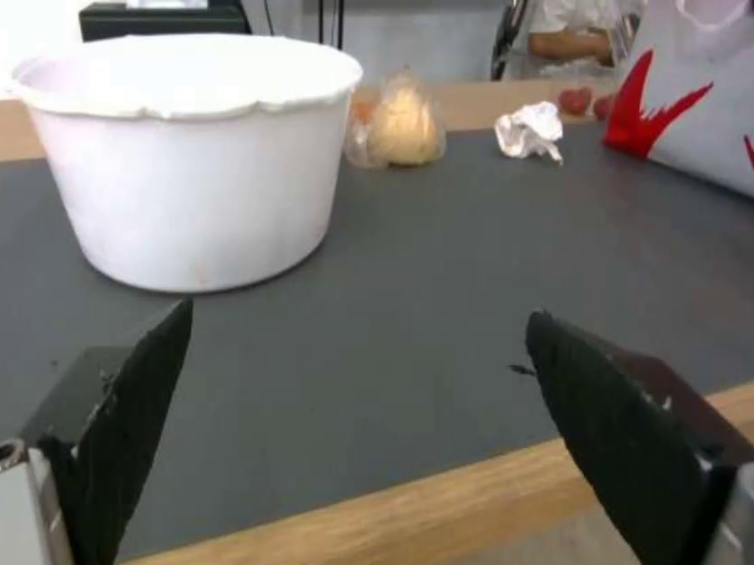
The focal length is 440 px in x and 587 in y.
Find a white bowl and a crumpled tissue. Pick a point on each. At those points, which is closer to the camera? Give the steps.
White bowl: pixel (189, 152), depth ≈ 22.5 cm
Crumpled tissue: pixel (531, 130), depth ≈ 47.3 cm
Compare the depths: 22.5 < 47.3
Closer to the camera: white bowl
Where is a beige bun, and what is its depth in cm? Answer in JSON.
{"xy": [401, 122], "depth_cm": 44.1}
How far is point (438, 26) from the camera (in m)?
3.561
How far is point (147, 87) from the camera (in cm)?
38.1
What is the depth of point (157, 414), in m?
0.108
